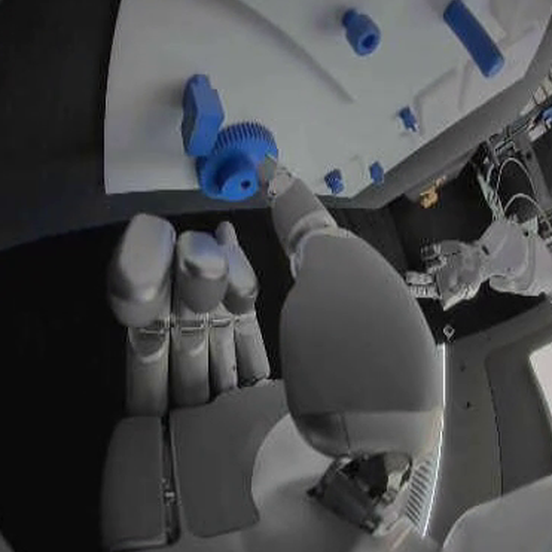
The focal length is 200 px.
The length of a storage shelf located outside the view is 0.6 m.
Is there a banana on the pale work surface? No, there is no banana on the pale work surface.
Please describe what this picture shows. The picture shows a grey robotic hand beside a pale work surface on which a blue gear and several other blue parts are resting, with another robotic hand visible in the background.
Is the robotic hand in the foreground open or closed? The robotic hand in the foreground is open.
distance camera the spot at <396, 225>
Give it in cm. 210.1
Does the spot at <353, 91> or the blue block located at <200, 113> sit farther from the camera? spot at <353, 91>
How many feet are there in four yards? There are 12 feet in four yards.
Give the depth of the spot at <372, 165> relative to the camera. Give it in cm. 25.4
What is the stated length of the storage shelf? The stated length of the storage shelf is 0.6 m.
